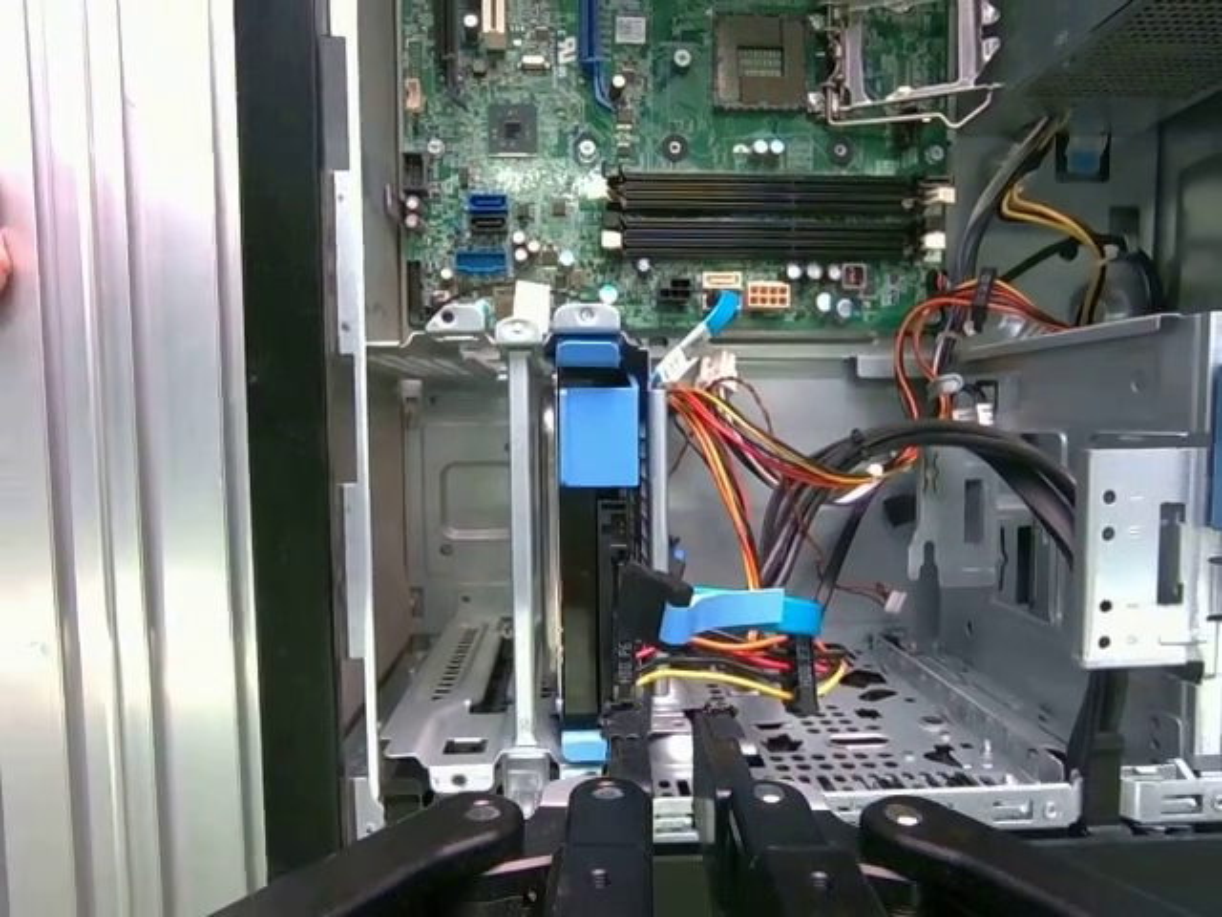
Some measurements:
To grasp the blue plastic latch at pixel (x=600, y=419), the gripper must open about 2 centimeters.
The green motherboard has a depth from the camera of 34 centimeters.
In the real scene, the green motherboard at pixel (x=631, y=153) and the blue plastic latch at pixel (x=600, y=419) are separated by 18 centimeters, point to point.
